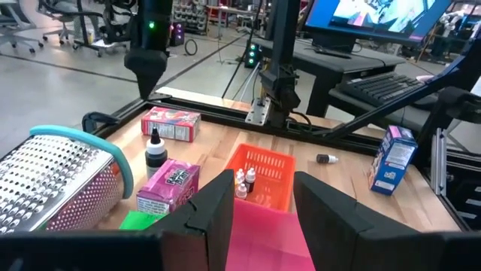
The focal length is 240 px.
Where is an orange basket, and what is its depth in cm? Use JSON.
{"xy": [273, 164], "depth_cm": 47.7}
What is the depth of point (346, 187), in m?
0.497
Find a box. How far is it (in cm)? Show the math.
Location: (398, 147)
Opposite edges: (378, 192), (406, 128)
Size in the image = √((406 − 378)² + (192 − 128)²) = 70 px
True size ≈ 13.6 cm
Distance from the camera = focal length × true size / size in the image = 240 × 13.6 / 70 = 46.6 cm
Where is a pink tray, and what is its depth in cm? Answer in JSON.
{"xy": [267, 248], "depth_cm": 35.4}
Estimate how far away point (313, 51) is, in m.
0.978
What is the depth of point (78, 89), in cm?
277.1
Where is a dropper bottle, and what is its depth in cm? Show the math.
Location: (155, 153)
Opposite edges: (145, 153), (167, 153)
Size in the image = 167 − 145 = 22 px
True size ≈ 3.2 cm
Distance from the camera = focal length × true size / size in the image = 240 × 3.2 / 22 = 34.9 cm
